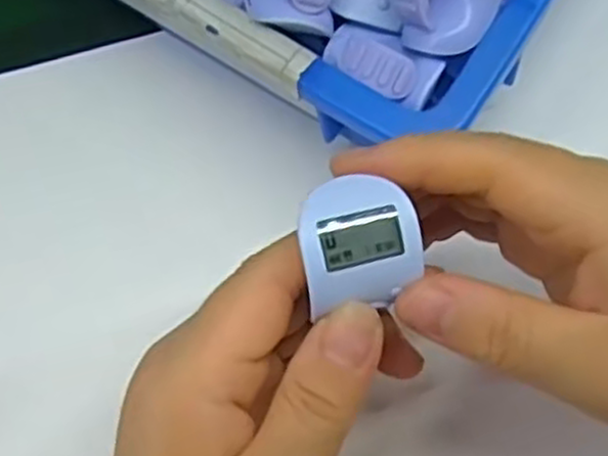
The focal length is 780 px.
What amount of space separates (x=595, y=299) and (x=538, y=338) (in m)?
0.021

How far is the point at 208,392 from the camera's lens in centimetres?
19.5

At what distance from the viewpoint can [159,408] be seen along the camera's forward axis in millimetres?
197

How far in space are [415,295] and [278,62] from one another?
102 mm

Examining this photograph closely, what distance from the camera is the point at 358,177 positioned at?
20.0cm

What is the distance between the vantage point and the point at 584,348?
0.194 meters

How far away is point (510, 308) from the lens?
7.67 inches

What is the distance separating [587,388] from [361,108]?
114mm

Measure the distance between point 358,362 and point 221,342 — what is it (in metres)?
0.035

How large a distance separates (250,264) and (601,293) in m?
0.092

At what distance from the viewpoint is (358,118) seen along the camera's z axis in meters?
0.255

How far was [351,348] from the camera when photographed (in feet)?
0.650

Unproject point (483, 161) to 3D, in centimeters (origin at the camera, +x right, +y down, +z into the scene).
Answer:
(4.6, -1.7, 19.6)

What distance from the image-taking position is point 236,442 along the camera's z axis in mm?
195

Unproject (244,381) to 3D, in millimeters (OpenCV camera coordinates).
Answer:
(-15, 39, 201)

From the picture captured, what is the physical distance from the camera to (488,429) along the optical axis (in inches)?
10.86

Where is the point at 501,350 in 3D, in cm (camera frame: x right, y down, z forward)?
(5.0, 3.1, 19.4)
